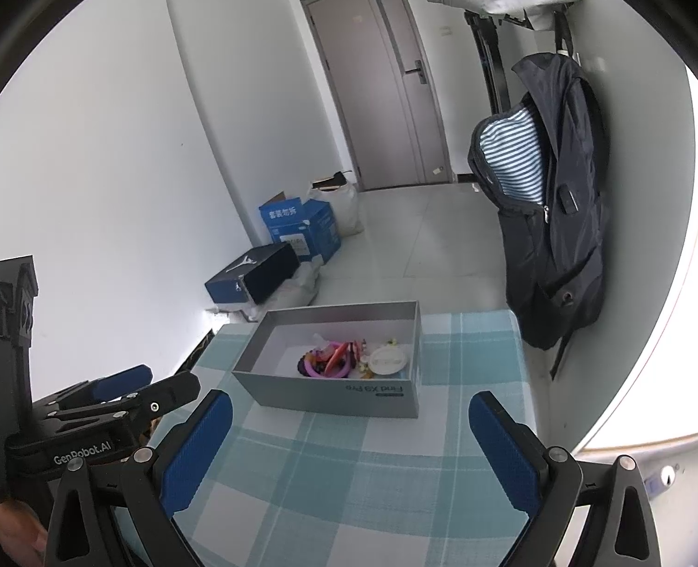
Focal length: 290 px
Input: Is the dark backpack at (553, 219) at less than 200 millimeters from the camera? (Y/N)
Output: N.
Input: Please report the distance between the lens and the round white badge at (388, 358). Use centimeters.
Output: 29.3 centimeters.
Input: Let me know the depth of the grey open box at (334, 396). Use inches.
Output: 9.6 inches.
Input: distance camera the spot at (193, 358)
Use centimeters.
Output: 103.6 centimeters.
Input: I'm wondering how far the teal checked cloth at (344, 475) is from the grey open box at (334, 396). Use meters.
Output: 0.075 meters.
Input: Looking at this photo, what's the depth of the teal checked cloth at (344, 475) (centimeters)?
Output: 21.0 centimeters.
